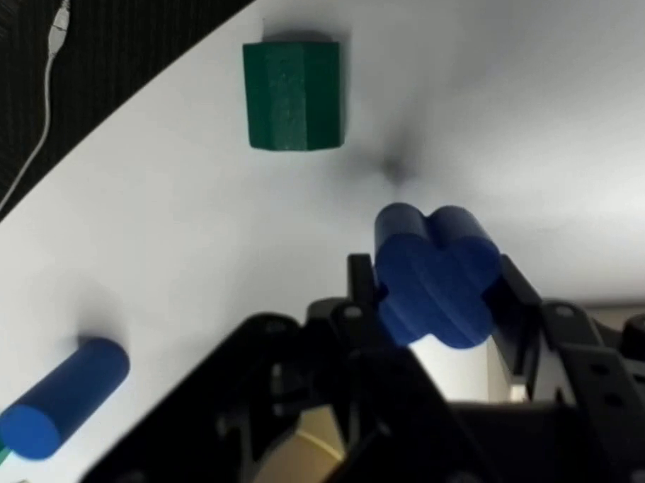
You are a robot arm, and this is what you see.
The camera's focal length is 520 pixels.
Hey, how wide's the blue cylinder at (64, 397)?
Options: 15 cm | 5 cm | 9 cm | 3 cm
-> 3 cm
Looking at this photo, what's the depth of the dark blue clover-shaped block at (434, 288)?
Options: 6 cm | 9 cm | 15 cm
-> 15 cm
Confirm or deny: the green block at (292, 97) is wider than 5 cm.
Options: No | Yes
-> No
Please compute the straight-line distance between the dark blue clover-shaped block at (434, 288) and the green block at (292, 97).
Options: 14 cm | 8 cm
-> 8 cm
